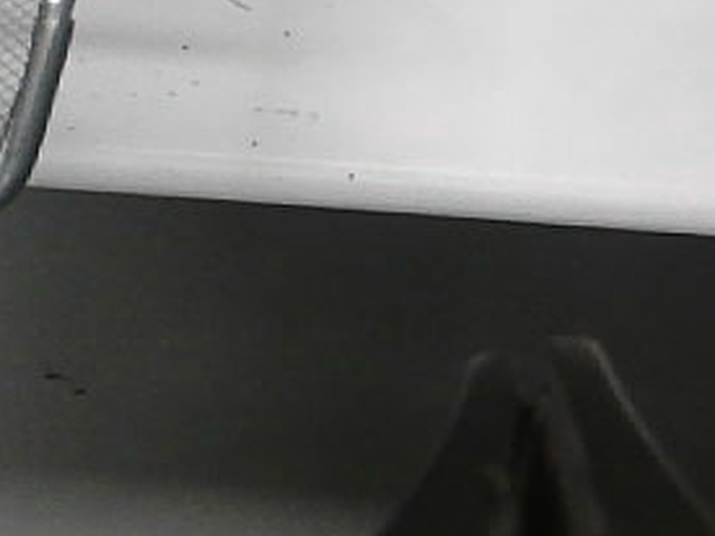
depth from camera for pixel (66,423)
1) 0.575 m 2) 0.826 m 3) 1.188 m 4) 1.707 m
3
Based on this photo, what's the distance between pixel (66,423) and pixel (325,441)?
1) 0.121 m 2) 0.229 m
2
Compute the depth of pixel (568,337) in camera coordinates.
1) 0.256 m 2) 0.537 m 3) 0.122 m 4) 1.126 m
4
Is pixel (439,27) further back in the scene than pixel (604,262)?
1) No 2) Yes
1
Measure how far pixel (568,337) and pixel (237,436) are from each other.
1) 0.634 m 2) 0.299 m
2
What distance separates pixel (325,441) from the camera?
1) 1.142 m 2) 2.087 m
1
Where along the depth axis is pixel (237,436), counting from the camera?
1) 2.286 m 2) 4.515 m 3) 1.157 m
3
